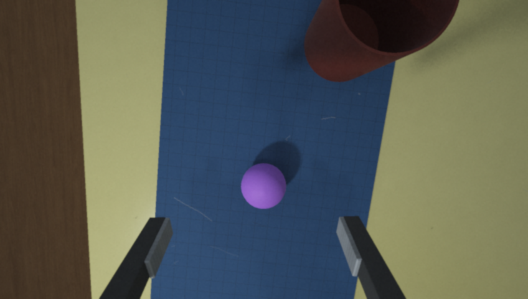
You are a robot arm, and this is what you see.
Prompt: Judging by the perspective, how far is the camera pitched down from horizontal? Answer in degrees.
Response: about 83 degrees

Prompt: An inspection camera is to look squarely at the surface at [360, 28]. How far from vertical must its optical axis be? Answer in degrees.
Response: about 0 degrees

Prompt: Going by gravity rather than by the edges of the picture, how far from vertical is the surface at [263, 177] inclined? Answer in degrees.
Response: about 55 degrees

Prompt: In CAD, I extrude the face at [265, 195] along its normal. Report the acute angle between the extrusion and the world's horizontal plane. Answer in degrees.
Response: about 80 degrees

